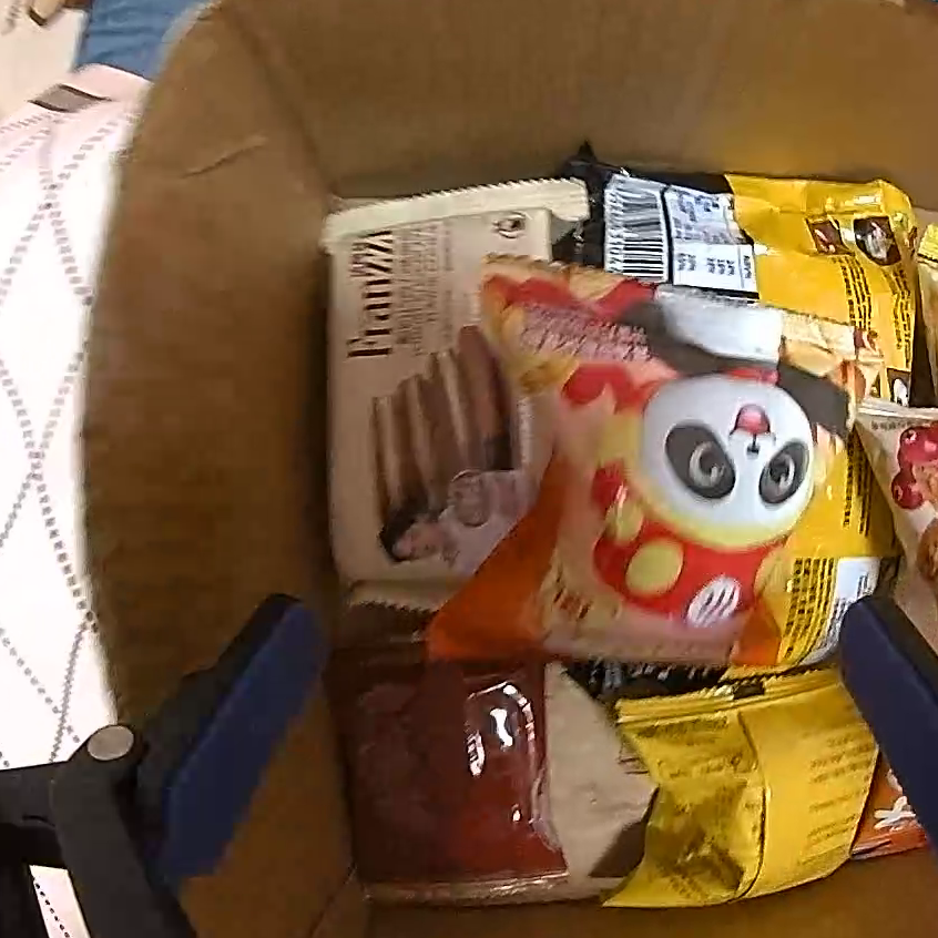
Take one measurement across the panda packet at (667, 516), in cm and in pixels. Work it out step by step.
True size ≈ 7.0 cm
Opposite edges: (645, 662), (701, 294)
Size in the image = √((701 - 645)² + (662 - 294)²) = 372 px
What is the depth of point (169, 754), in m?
0.064
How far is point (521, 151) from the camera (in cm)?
17.8
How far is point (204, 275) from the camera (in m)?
0.125
